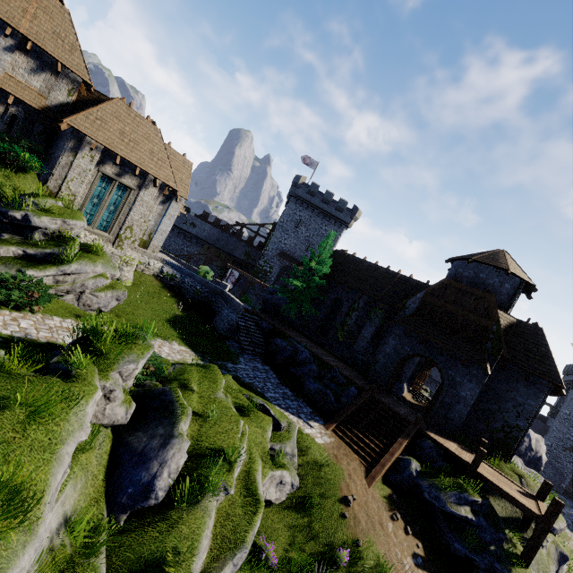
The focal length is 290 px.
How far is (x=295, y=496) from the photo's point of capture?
10938mm

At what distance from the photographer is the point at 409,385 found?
29.2m

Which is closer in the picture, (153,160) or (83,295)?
(83,295)

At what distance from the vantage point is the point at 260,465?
971 cm

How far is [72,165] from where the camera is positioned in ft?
54.2

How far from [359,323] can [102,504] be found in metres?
21.8

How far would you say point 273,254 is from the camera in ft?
148

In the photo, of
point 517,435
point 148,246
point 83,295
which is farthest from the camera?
point 148,246

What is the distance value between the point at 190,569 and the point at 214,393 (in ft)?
16.9

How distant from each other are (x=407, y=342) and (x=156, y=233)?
854 inches

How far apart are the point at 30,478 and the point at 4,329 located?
6706mm

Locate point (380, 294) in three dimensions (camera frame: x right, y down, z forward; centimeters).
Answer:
(824, 66, 2498)

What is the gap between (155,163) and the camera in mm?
19656

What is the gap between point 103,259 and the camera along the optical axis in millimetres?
14180

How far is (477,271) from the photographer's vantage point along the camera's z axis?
21641 millimetres

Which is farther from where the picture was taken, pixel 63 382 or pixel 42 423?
pixel 63 382

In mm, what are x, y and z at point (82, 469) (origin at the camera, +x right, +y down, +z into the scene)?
(-4524, 4067, 6363)

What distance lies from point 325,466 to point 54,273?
552 inches

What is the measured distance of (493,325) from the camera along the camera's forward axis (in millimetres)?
17484

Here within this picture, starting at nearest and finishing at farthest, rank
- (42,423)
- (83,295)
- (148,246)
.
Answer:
1. (42,423)
2. (83,295)
3. (148,246)

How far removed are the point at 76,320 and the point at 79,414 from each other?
7.54 m

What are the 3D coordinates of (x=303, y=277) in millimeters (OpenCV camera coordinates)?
(1682, -906, 27609)

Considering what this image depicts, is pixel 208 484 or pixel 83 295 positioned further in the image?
pixel 83 295
